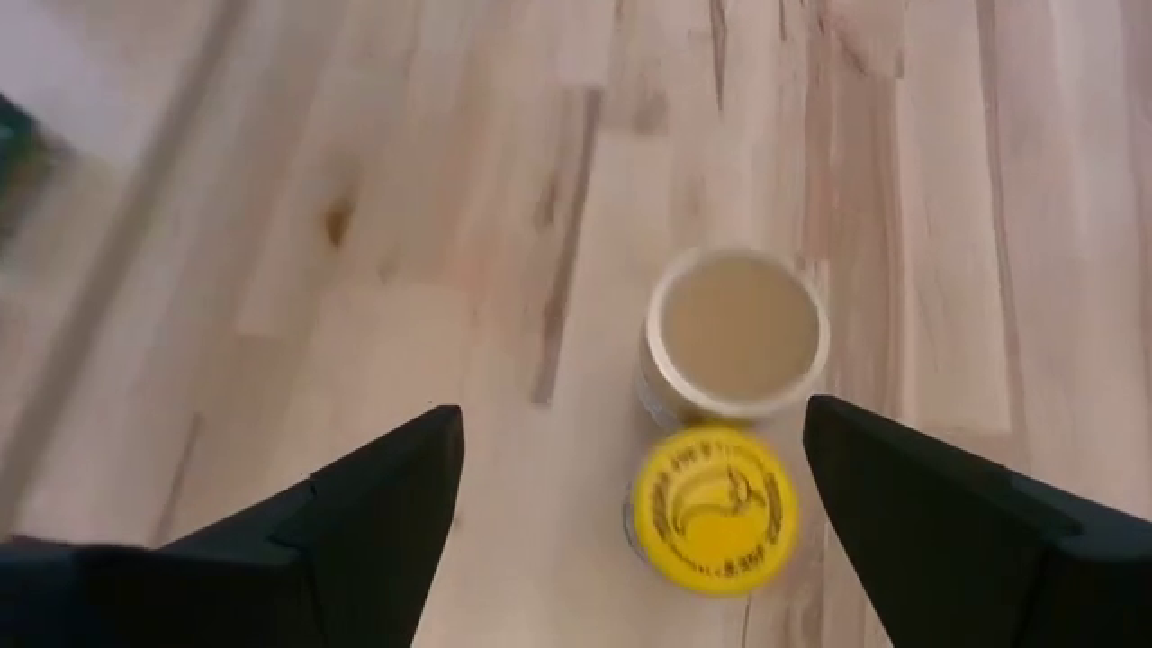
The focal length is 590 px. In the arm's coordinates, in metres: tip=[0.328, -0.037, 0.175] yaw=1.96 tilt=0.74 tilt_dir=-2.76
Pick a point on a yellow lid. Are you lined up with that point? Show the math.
Yellow lid: pixel (713, 495)
Spot straight below the gripper: (602, 516)
Offset right in the picture ~ 0.029 m
Offset up in the picture ~ -0.003 m
Picture right, in the arm's axes = (cos(yaw), sin(yaw)) = (cos(1.96), sin(1.96)) = (-0.379, 0.925)
Picture up, in the arm's axes = (-sin(yaw), cos(yaw)) = (-0.925, -0.379)
Move = offset right * picture right + offset up * picture up = 0.029 * (-0.379, 0.925) + (-0.003) * (-0.925, -0.379) = (-0.008, 0.028) m
Goal = tip + move = (0.328, -0.037) + (-0.008, 0.028) = (0.320, -0.009) m
Distance to move = sqrt((-0.008)**2 + 0.028**2) = 0.029 m
Lined up (within 0.02 m)? 0.029 >= 0.02, so no
